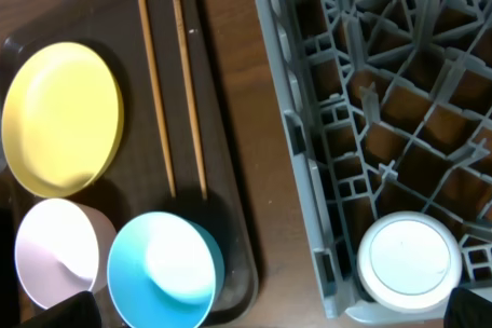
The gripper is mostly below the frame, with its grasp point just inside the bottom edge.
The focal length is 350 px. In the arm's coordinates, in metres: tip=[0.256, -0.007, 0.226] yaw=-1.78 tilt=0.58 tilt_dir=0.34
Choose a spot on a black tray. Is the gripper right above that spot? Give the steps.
Black tray: at (97, 23)
Going straight down, the gripper lands at: (341, 253)
Gap right in the picture ≈ -0.293 m
Gap up in the picture ≈ 0.256 m
Picture right, in the arm's axes = (cos(yaw), sin(yaw)) = (cos(-1.78), sin(-1.78)) = (-0.208, -0.978)
Picture up, in the arm's axes = (-sin(yaw), cos(yaw)) = (0.978, -0.208)
Move = gap right · picture right + gap up · picture up = -0.293 · (-0.208, -0.978) + 0.256 · (0.978, -0.208) = (0.311, 0.233) m
Target = tip + move = (0.256, -0.007) + (0.311, 0.233) = (0.567, 0.226) m
Distance to move = √(0.311² + 0.233²) = 0.389 m
Lined up (within 0.02 m)? 0.389 ≥ 0.02, so no
